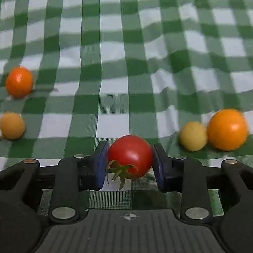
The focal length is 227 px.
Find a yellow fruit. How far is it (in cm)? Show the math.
Pixel: (192, 136)
Opposite edges: (178, 138), (207, 134)
Apparent span = √((207 − 178)² + (138 − 134)²) = 29 px
True span ≈ 2.6 cm
Depth = focal length × true span ÷ apparent span = 227 × 2.6 ÷ 29 = 20.4 cm
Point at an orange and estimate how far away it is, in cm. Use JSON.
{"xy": [227, 129], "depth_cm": 18.1}
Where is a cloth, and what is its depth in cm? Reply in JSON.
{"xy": [133, 12], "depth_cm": 32.9}
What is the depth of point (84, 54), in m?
0.299
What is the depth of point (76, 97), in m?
0.255
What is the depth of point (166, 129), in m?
0.219
